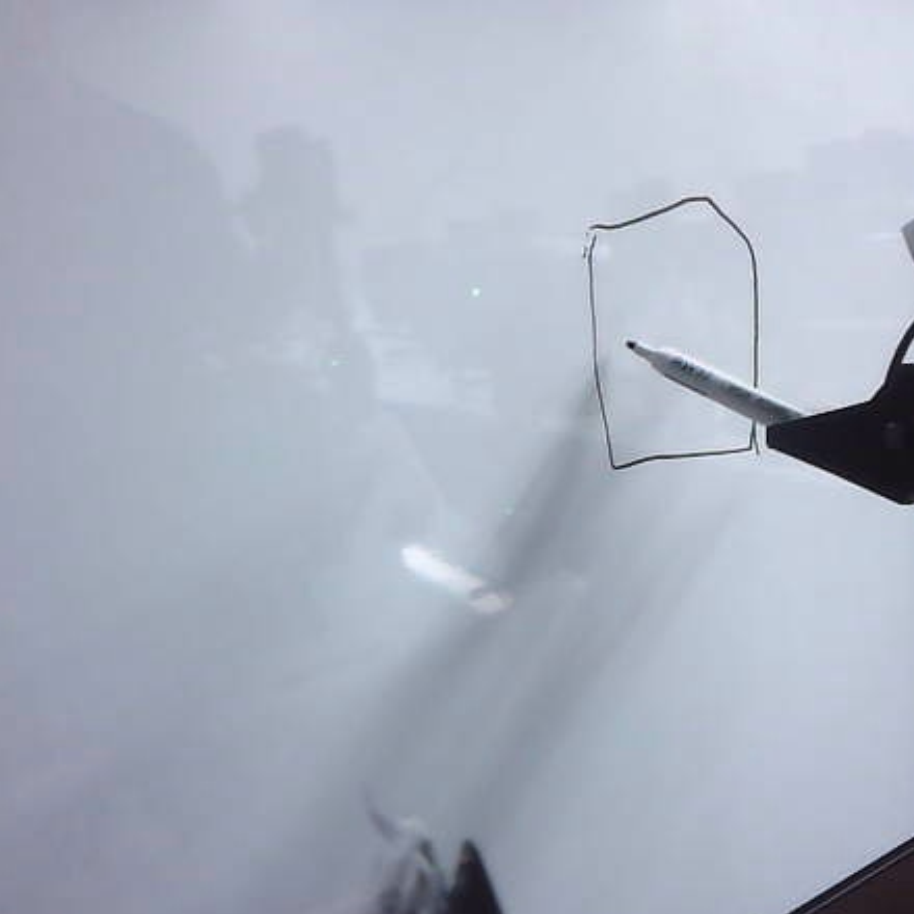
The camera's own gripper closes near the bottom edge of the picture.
**Question:** Does the marker pen seen at column 711, row 383 appear on the left or right relative to the tool tip?
**Answer:** Easy: right.

**Question:** Approach-axis distance from fingertips to the marker pen seen at column 711, row 383, please. Use centimetres.
**Answer:** 39.5cm more.

